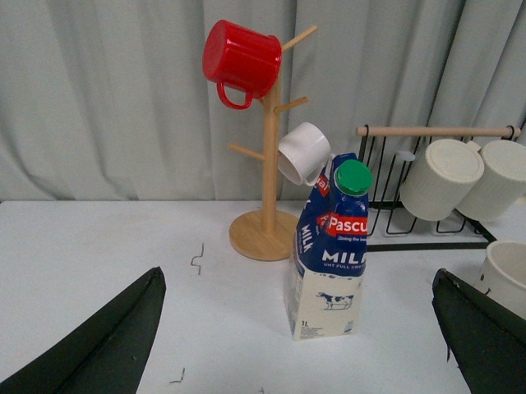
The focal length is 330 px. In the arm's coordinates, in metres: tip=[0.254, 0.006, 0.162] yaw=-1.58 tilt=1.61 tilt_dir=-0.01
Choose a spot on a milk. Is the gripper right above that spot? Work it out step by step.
Milk: at (326, 263)
Spot straight below the gripper: below the picture
Error right in the picture ≈ 0.054 m
Error up in the picture ≈ 0.159 m
Picture right, in the arm's axes = (cos(yaw), sin(yaw)) = (cos(-1.58), sin(-1.58)) = (-0.009, -1.000)
Picture up, in the arm's axes = (-sin(yaw), cos(yaw)) = (1.000, -0.009)
Move = error right · picture right + error up · picture up = 0.054 · (-0.009, -1.000) + 0.159 · (1.000, -0.009) = (0.159, -0.055) m
New position = tip + move = (0.254, 0.006) + (0.159, -0.055) = (0.413, -0.049) m
Distance to move = √(0.159² + (-0.055)²) = 0.168 m
Lined up (within 0.02 m)? 0.168 ≥ 0.02, so no
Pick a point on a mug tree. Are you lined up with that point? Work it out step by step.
Mug tree: at (261, 238)
Spot straight below the gripper: below the picture
Error right in the picture ≈ -0.002 m
Error up in the picture ≈ 0.344 m
Picture right, in the arm's axes = (cos(yaw), sin(yaw)) = (cos(-1.58), sin(-1.58)) = (-0.009, -1.000)
Picture up, in the arm's axes = (-sin(yaw), cos(yaw)) = (1.000, -0.009)
Move = error right · picture right + error up · picture up = -0.002 · (-0.009, -1.000) + 0.344 · (1.000, -0.009) = (0.344, -0.001) m
New position = tip + move = (0.254, 0.006) + (0.344, -0.001) = (0.598, 0.005) m
Distance to move = √(0.344² + (-0.001)²) = 0.344 m
Lined up (within 0.02 m)? 0.344 ≥ 0.02, so no
